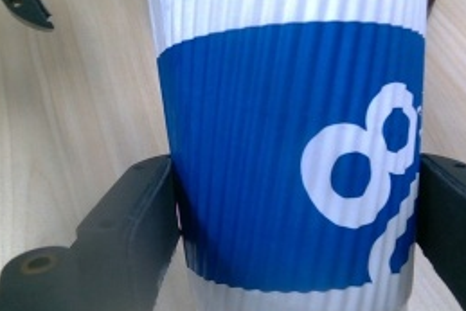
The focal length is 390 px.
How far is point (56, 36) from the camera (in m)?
0.238
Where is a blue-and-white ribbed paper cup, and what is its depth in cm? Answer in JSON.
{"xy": [288, 20], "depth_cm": 6.3}
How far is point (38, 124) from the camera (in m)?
0.206
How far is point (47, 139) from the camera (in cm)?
20.1
